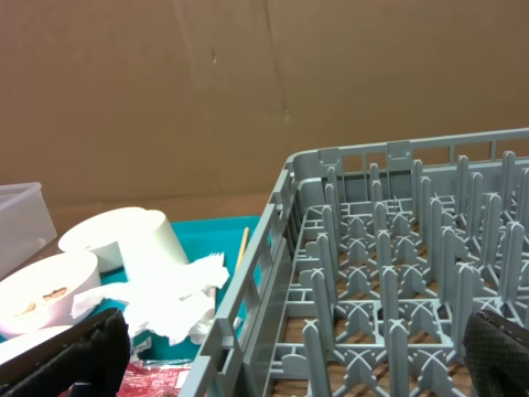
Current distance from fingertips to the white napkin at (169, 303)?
29.8 cm.
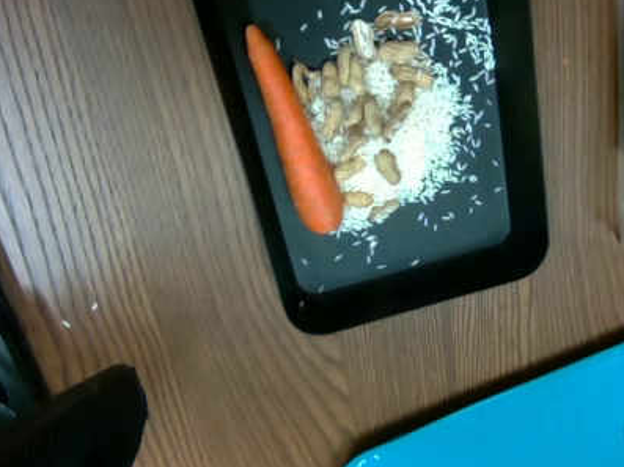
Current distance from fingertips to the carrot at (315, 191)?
23.9 cm.
